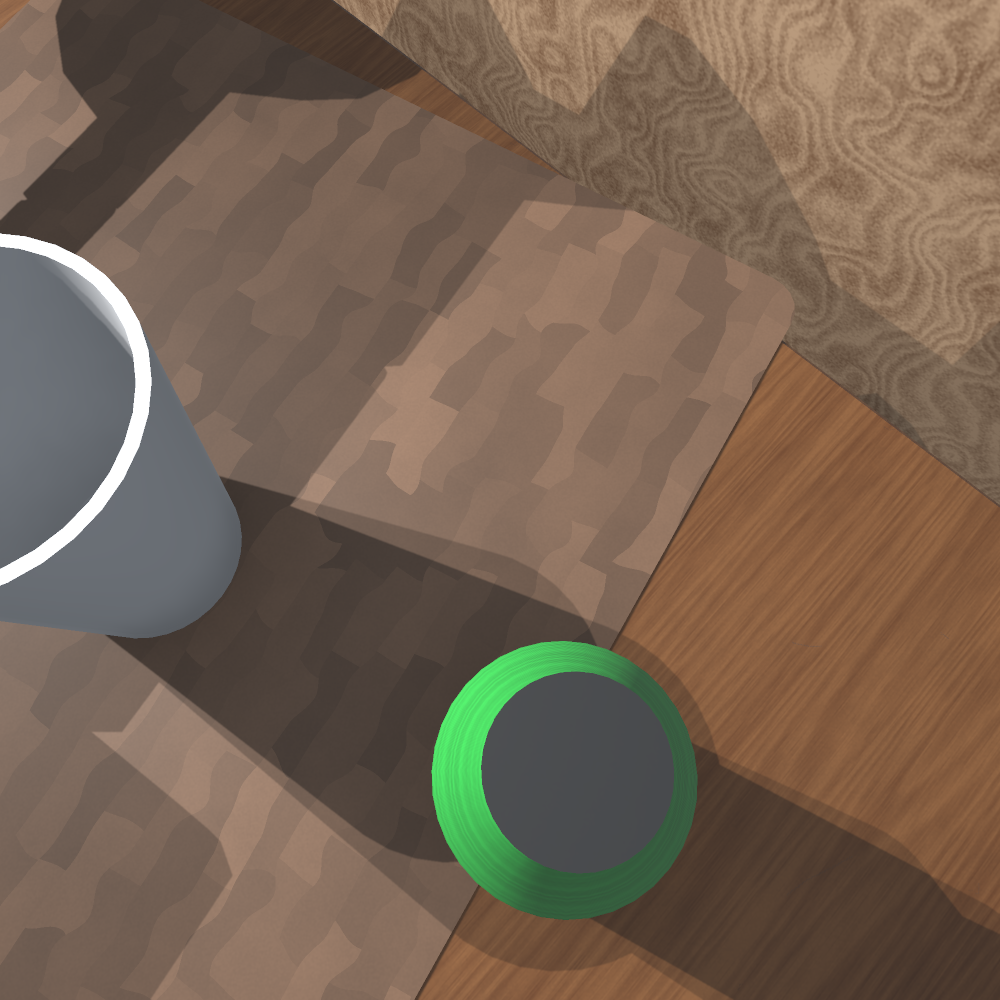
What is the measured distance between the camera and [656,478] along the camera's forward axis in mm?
263

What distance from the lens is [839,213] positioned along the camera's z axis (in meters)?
0.573

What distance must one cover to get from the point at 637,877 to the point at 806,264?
22.39 inches

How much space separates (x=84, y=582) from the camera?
6.81 inches

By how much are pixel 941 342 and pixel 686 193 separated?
0.218 m

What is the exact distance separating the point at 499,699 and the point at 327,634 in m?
0.103

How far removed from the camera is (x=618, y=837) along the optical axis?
0.132m

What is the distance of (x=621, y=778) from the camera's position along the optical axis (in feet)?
0.441

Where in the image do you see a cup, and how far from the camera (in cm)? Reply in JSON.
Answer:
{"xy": [70, 442], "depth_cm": 23.8}

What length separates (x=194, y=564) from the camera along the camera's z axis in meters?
0.216

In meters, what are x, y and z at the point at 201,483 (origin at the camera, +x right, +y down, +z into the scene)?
(-0.071, -0.004, 0.205)

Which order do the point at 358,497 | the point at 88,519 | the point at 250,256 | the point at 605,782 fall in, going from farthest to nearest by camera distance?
1. the point at 250,256
2. the point at 358,497
3. the point at 88,519
4. the point at 605,782

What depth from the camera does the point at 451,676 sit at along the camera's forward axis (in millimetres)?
244

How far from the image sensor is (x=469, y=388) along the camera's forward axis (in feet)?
0.895

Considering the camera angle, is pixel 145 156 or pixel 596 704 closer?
pixel 596 704

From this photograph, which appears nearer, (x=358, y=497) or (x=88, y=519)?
(x=88, y=519)

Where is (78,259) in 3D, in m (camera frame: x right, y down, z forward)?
(-0.084, -0.048, 0.173)

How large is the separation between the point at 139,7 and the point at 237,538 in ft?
0.711
